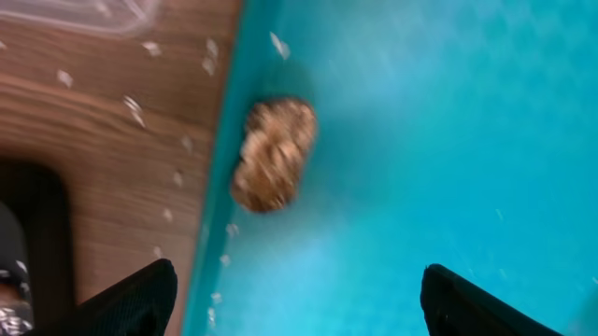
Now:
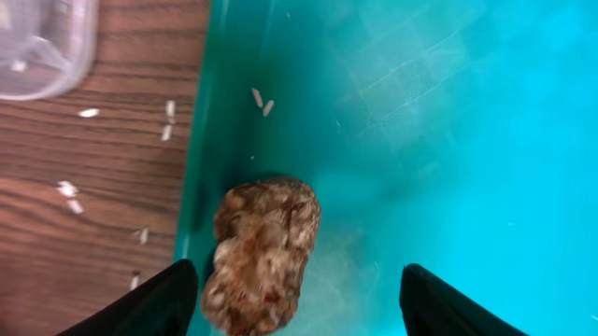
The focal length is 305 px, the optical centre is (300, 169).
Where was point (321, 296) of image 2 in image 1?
[313, 191]
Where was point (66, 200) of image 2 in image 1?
[130, 111]
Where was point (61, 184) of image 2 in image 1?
[126, 98]
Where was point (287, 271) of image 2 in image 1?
[292, 158]
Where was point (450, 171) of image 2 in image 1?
[408, 101]
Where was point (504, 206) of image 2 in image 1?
[444, 129]
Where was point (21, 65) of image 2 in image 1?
[104, 7]
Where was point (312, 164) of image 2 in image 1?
[311, 92]
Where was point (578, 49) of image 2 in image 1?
[499, 17]
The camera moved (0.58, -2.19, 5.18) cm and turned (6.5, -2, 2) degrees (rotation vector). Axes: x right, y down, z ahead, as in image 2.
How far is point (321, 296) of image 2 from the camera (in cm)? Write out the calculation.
Same point in image 1: (313, 191)
Lens distortion: small
Without the rotation = (313, 191) rotated by (-6.5, 2, -2) degrees = (325, 226)
Shift in y = 226 - 296 = -70 px
Pixels from centre = 226 - 169 = 57 px
Depth = (focal length * move down - pixels from centre * move ahead) / shift = (305 * (-2.19) - 57 * 5.18) / (-70) = (-667.95 - 295.26) / (-70) = -963.21 / (-70) = 13.8 cm
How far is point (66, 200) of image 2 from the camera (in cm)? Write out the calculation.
Same point in image 1: (130, 111)
Lens distortion: small
Without the rotation = (130, 111) rotated by (-6.5, 2, -2) degrees = (145, 153)
Shift in x = 145 - 66 = 79 px
Pixels from centre = 145 - 300 = -155 px
Depth = (focal length * move right - pixels from centre * move ahead) / shift = (305 * 0.58 - (-155) * 5.18) / 79 = (176.9 - (-802.9)) / 79 = 979.8 / 79 = 12.4 cm
